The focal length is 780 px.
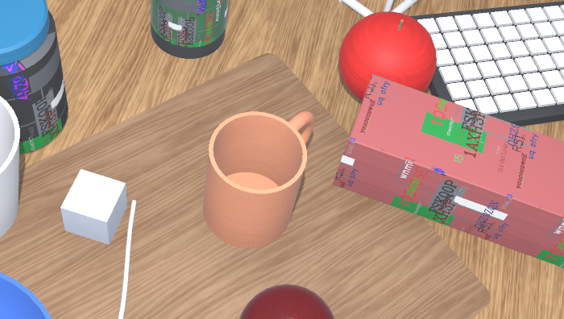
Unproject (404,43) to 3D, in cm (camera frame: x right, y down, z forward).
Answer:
(9.7, -9.2, 61.5)

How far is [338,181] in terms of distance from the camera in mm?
614

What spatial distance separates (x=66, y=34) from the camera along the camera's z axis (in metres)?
0.669

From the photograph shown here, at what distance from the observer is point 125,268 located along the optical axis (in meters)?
0.554

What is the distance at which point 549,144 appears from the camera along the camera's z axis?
590mm

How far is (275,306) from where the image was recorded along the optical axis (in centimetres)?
48.8

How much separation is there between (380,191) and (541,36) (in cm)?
24.7

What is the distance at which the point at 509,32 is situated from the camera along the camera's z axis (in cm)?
71.9

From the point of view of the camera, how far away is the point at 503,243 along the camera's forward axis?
23.85 inches

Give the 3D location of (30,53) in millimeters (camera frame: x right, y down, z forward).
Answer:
(-167, -70, 519)

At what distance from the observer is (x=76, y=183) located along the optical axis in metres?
0.551

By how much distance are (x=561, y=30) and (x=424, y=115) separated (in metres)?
0.227
